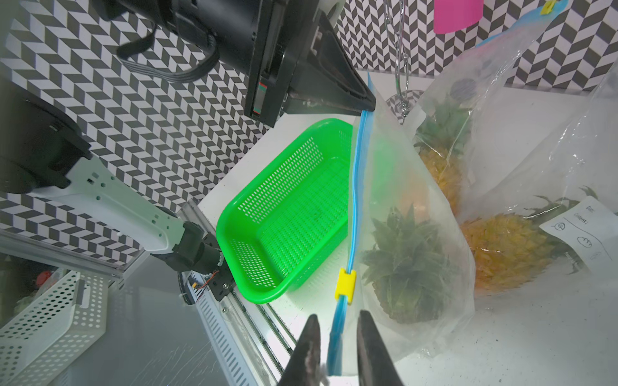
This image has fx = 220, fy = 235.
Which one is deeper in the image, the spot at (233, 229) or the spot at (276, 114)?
The spot at (233, 229)
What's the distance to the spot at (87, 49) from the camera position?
47.5 centimetres
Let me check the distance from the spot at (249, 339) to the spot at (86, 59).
66.7 centimetres
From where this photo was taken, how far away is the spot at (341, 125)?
47.2 centimetres
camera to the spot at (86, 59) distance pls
48.0 centimetres
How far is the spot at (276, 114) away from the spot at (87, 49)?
61.4 centimetres
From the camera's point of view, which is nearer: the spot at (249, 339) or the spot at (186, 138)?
The spot at (249, 339)
